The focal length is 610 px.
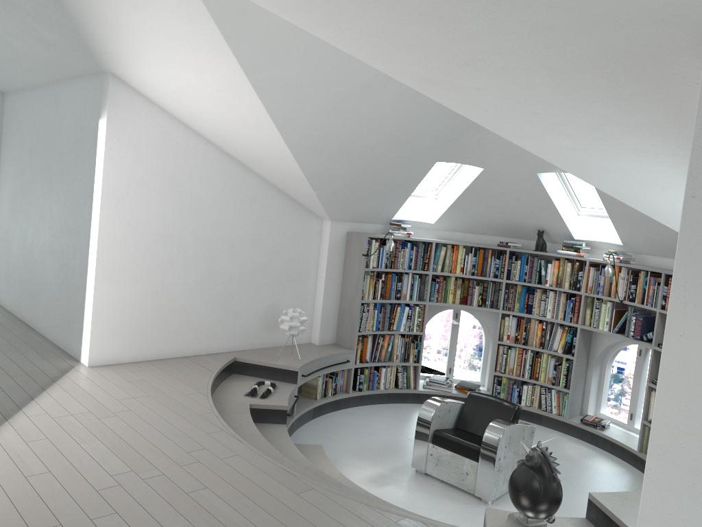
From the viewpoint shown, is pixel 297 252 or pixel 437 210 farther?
pixel 437 210

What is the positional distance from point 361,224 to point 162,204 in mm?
2518

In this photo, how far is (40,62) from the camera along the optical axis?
19.1ft

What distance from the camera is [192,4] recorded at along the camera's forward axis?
3563 millimetres

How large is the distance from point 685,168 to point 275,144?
3.28 m

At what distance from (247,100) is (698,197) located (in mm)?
3292

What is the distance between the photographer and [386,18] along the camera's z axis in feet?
9.60

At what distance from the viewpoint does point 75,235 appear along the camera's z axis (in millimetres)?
5746

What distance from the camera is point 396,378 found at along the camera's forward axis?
24.8 ft

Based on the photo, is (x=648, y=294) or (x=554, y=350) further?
(x=554, y=350)

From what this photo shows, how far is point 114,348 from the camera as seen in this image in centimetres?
560

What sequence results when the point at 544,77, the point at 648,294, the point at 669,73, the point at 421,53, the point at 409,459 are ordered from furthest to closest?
the point at 648,294 → the point at 409,459 → the point at 421,53 → the point at 544,77 → the point at 669,73

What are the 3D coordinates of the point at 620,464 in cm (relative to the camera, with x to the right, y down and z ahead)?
(280, 227, 631)

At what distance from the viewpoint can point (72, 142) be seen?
19.3 ft

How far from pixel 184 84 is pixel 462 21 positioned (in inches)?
110

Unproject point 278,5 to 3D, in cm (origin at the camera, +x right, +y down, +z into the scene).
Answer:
(-38, -126, 320)

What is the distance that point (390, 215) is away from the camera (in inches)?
289

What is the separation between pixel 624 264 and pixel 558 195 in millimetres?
1030

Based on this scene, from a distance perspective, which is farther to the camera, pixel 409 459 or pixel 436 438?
pixel 409 459

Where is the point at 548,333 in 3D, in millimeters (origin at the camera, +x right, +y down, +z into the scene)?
(2362, 1049, 7257)

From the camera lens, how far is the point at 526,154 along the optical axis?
6259mm

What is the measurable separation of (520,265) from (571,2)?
5340mm

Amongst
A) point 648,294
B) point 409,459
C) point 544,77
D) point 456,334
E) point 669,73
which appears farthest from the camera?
point 456,334
